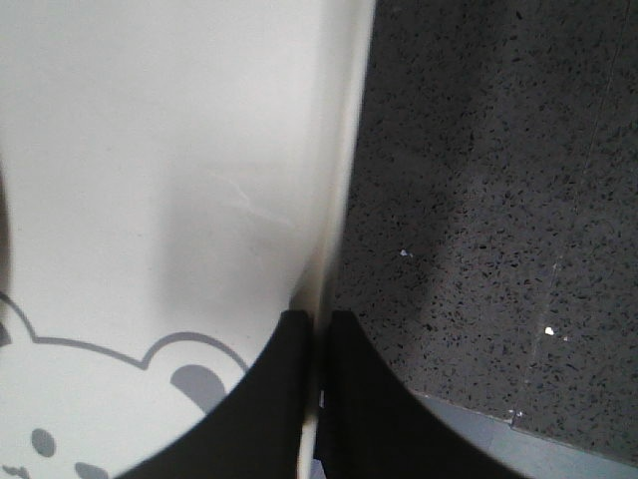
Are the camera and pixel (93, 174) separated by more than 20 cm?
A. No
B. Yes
A

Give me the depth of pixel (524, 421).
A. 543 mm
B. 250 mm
B

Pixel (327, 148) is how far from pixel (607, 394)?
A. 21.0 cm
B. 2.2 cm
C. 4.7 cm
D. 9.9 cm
A

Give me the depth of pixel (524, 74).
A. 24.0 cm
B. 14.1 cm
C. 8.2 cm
A

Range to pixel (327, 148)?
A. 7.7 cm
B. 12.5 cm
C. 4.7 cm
B

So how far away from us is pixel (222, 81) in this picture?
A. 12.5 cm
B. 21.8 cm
A

